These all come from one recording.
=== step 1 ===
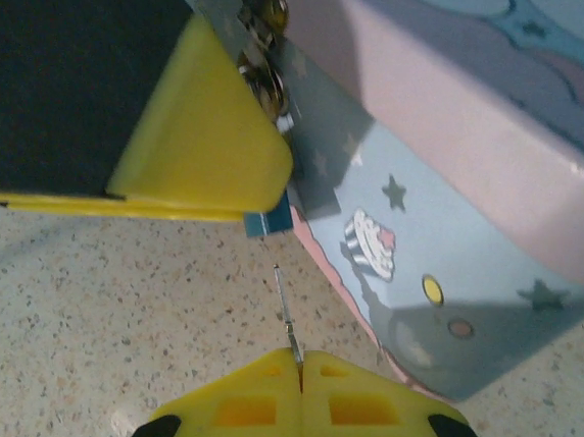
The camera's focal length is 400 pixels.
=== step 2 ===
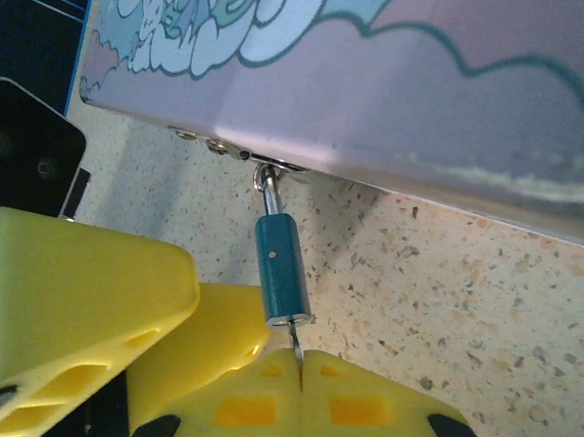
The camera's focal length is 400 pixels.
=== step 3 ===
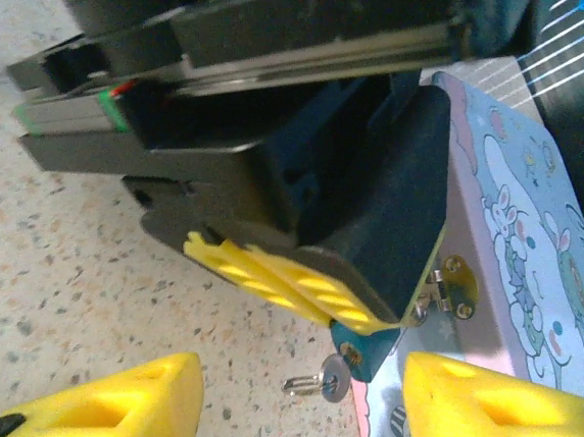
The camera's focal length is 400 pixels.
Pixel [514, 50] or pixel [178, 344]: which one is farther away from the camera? Pixel [178, 344].
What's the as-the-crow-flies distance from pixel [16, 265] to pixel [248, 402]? 9.0 cm.
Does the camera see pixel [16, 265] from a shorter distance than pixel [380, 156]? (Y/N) N.
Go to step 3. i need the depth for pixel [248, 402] 14.6 cm.
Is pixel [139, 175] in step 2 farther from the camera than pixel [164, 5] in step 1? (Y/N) Y.
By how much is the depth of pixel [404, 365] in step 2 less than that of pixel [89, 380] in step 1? 5.8 cm.
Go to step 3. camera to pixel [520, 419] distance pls 7.0 cm.
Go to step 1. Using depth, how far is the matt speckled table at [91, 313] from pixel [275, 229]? 13.3 cm.
